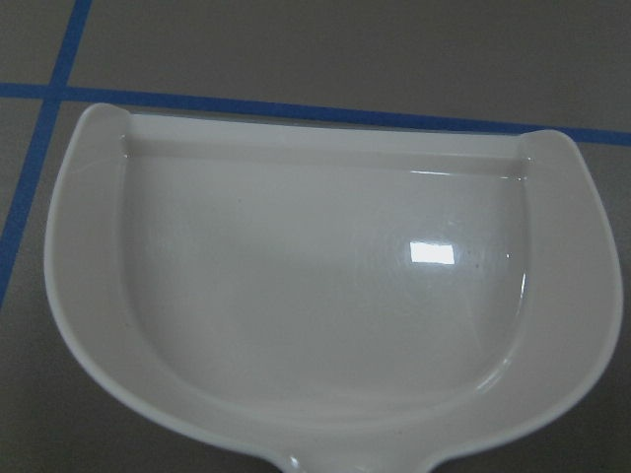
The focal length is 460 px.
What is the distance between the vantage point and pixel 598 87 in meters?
0.300

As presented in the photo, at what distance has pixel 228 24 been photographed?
294 millimetres

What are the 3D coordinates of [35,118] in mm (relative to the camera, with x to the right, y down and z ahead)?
(-158, -68, 257)

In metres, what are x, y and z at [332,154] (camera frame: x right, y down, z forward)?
(0.009, -0.047, 0.255)

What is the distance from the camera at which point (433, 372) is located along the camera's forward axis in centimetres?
21.7

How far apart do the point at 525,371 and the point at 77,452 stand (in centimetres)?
20.3

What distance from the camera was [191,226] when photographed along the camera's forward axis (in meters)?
0.238

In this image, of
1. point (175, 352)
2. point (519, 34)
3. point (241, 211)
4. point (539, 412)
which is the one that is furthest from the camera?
point (519, 34)

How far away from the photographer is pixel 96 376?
0.572ft

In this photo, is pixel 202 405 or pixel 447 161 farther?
pixel 447 161

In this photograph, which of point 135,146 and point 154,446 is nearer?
point 154,446

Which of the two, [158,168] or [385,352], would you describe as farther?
[158,168]

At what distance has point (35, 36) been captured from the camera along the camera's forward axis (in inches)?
10.96

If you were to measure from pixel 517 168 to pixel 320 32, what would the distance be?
5.92 inches

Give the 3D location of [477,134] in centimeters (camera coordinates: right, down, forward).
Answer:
(9.6, -6.3, 27.4)

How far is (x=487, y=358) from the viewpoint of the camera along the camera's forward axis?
221 mm

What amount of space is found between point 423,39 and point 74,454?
0.304 m

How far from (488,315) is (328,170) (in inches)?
4.42

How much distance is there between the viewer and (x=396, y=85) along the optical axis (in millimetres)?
287

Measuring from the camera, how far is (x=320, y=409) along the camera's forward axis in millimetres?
208

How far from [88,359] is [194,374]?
0.166 feet

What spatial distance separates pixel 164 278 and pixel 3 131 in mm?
128

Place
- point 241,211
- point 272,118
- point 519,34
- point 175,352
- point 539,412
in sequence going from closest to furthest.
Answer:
point 539,412
point 175,352
point 241,211
point 272,118
point 519,34
